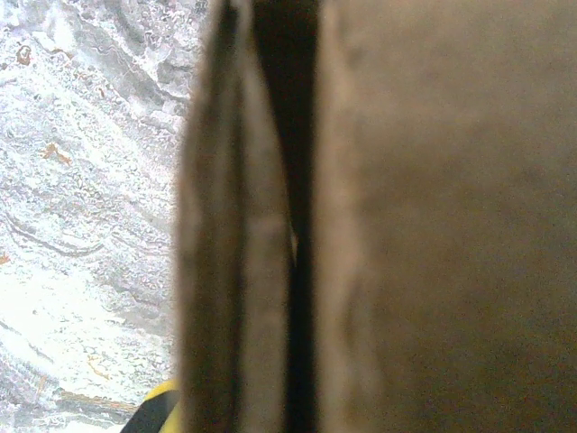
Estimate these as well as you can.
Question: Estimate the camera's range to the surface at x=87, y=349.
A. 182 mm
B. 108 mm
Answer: A

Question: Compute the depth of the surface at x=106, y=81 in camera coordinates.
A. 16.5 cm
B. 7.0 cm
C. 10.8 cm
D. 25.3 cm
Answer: A

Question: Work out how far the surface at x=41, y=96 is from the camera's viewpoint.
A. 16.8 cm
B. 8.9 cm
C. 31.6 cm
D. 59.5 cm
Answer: A

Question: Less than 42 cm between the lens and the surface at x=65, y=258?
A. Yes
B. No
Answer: A

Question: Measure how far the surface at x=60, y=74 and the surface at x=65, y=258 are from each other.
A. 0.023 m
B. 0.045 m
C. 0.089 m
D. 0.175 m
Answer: C

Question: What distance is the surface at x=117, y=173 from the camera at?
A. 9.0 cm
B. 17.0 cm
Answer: B

